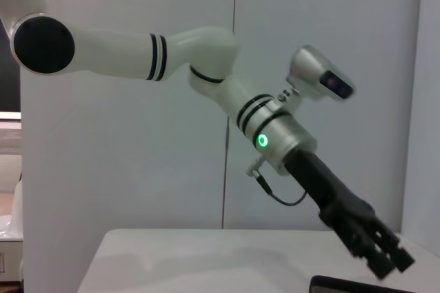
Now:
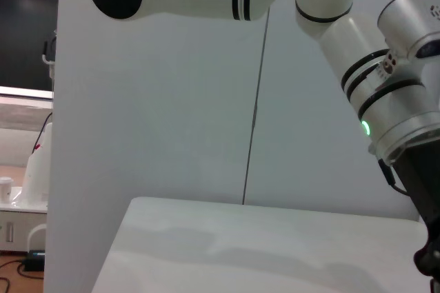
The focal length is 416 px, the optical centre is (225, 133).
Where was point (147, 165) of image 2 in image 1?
[121, 196]
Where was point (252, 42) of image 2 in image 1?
hidden
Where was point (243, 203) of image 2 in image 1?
[222, 227]
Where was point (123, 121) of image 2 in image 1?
[94, 153]
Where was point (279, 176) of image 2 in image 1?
[258, 199]
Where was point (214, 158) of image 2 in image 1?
[190, 185]
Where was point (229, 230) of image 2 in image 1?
[204, 261]
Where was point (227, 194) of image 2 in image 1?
[205, 220]
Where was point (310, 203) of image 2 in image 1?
[290, 224]
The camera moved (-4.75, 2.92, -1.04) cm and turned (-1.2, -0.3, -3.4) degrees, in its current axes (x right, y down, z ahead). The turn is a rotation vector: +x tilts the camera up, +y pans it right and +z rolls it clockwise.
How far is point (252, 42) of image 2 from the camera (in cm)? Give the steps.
Same point in image 1: hidden, so can't triangulate
Estimated depth: about 79.7 cm
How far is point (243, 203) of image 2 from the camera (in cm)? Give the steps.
Same point in image 1: (222, 227)
Lens distortion: small
Without the rotation = (222, 227) rotated by (1.2, 0.3, 3.4) degrees = (219, 218)
Shift in x = 219 - 243 = -24 px
Pixels from centre = 219 - 225 = -6 px
Depth = (focal length * move right - pixels from centre * move ahead) / shift = (416 * (-4.75) - (-6) * (-1.04)) / (-24) = (-1976 - 6.24) / (-24) = -1982.24 / (-24) = 82.6 cm
